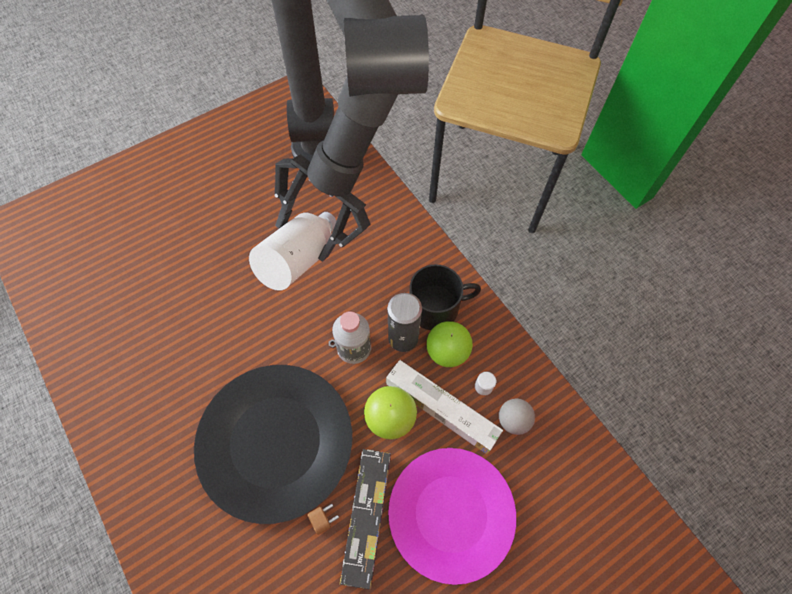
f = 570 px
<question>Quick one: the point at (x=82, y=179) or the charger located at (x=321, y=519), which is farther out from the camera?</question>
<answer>the point at (x=82, y=179)</answer>
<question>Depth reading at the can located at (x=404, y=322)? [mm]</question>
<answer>roughly 870mm</answer>
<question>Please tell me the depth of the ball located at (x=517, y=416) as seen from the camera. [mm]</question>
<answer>roughly 885mm</answer>
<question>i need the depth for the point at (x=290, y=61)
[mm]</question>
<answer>roughly 932mm</answer>
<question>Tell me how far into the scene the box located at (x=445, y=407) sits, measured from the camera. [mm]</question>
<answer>roughly 908mm</answer>
